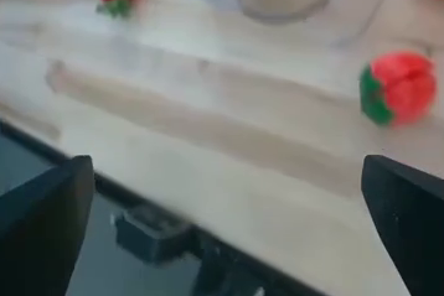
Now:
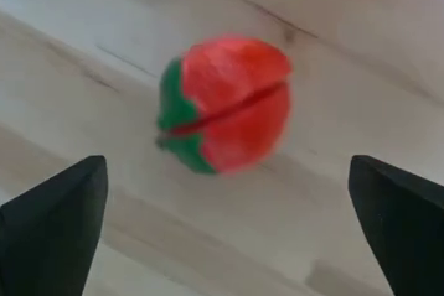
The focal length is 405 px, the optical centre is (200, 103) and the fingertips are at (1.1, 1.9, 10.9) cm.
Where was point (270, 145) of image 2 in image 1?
[427, 107]
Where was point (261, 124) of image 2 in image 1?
[417, 91]
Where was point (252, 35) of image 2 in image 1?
[405, 50]
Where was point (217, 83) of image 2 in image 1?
[389, 70]
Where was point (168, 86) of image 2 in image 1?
[364, 78]
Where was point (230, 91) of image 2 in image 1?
[395, 72]
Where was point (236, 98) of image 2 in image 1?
[400, 75]
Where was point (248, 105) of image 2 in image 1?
[407, 79]
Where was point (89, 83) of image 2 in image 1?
[320, 102]
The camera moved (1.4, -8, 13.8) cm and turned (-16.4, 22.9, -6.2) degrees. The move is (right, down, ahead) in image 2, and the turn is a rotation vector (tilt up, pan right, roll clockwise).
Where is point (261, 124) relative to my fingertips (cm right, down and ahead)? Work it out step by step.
Same point in image 1: (417, 91)
Lens distortion: small
Corrected for the turn = (417, 91) rotated by (16.4, -22.9, 6.2) degrees = (248, -8)
Shift in y = -8 - 124 = -132 px
Pixels from centre = -8 - 103 = -111 px
Depth = (focal length · move down - pixels from centre · move ahead) / shift = (405 · (-8) - (-111) · 13.8) / (-132) = (-3240 - (-1531.8)) / (-132) = -1708.2 / (-132) = 12.9 cm
Right of the camera = (x - centre x) · depth / focal length = (261 - 200) · 12.9 / 405 = 1.9 cm
Down from the camera = (y - centre y) · depth / focal length = (124 - 103) · 12.9 / 405 = 0.7 cm
Offset = (right, down, depth) - fingertips = (1.9, 0.7, 12.9) - (1.1, 1.9, 10.9) = (0.8, -1.2, 2.0) cm
Would the fingertips close on that exact spot? no
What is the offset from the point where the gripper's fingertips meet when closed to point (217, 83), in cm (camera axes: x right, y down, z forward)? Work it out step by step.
Same point in image 1: (389, 70)
Lens distortion: small
Corrected for the turn = (389, 70) rotated by (16.4, -22.9, 6.2) degrees = (228, -33)
Shift in y = -33 - 83 = -116 px
Pixels from centre = -33 - 103 = -136 px
Depth = (focal length · move down - pixels from centre · move ahead) / shift = (405 · (-8) - (-136) · 13.8) / (-116) = (-3240 - (-1876.8)) / (-116) = -1363.2 / (-116) = 11.8 cm
Right of the camera = (x - centre x) · depth / focal length = (217 - 200) · 11.8 / 405 = 0.5 cm
Down from the camera = (y - centre y) · depth / focal length = (83 - 103) · 11.8 / 405 = -0.6 cm
Offset = (right, down, depth) - fingertips = (0.5, -0.6, 11.8) - (1.1, 1.9, 10.9) = (-0.6, -2.5, 0.9) cm
Would the fingertips close on that exact spot? no
